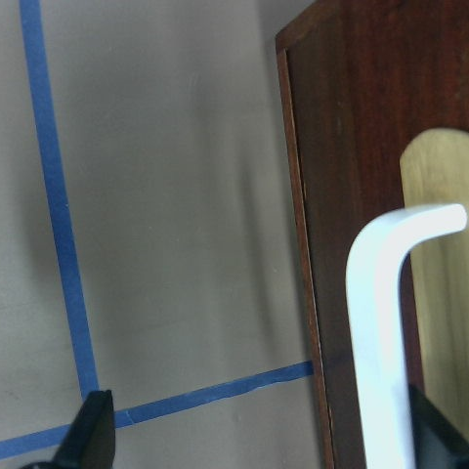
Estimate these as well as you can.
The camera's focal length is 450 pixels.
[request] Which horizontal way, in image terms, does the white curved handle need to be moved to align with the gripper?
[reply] left
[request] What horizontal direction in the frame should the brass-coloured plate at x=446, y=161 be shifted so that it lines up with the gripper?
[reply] left
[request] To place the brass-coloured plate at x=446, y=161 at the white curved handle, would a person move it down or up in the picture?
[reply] down
